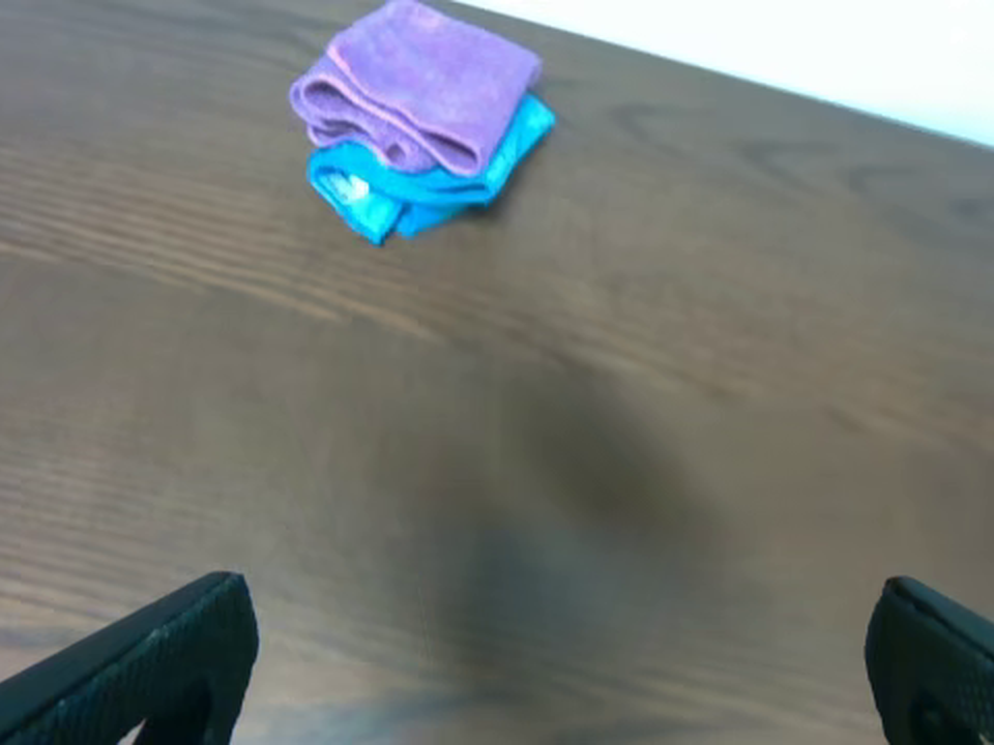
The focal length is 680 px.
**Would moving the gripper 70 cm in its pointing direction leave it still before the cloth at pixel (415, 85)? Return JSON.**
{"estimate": false}

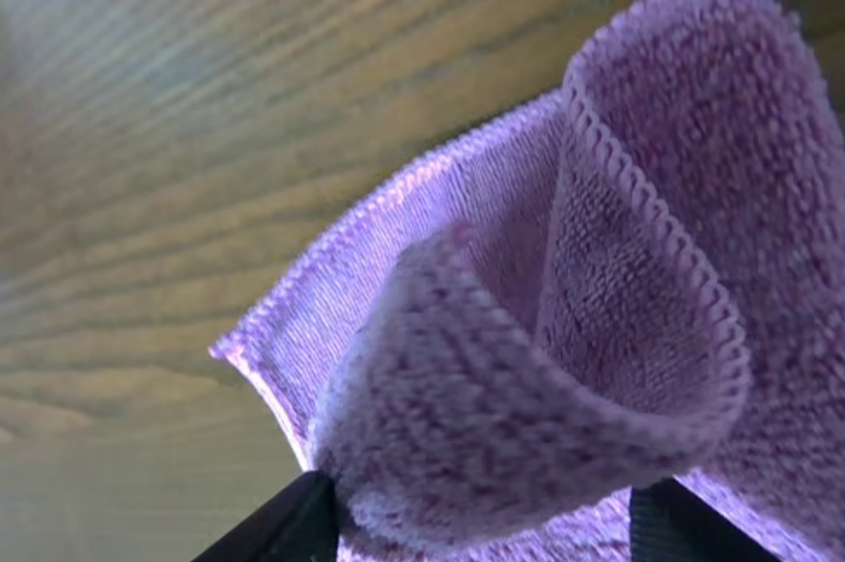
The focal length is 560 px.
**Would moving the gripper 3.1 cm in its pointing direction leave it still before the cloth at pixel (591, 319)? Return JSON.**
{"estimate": false}

